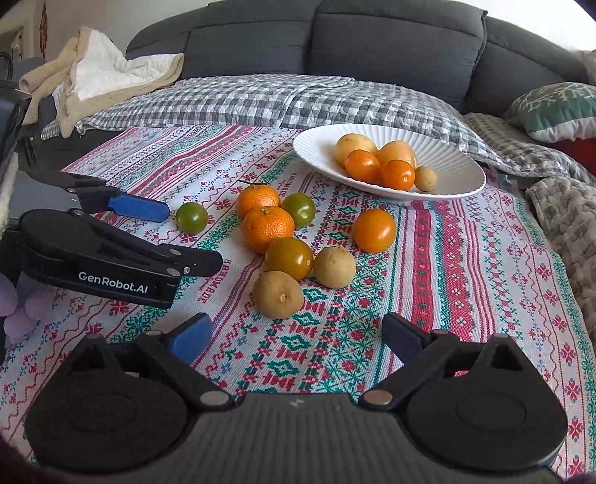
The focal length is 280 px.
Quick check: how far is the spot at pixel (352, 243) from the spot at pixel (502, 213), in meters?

Roughly 0.204 meters in a straight line.

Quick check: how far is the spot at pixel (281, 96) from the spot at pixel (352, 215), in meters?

Roughly 0.311 meters in a straight line.

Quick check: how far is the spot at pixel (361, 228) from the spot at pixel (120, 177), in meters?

Roughly 0.323 meters in a straight line.

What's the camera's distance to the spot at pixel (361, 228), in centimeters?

About 19.9 centimeters.

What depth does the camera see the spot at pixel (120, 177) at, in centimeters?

Close to 31.7 centimeters.

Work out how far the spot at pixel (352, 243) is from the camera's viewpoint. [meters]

0.217 meters from the camera.

